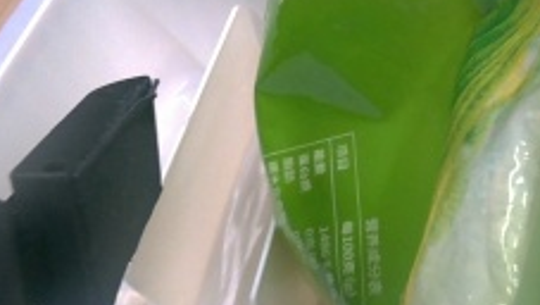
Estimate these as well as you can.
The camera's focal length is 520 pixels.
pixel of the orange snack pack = Not in view
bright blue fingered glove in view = No
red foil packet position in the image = Not visible
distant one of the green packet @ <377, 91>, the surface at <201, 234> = The surface at <201, 234>
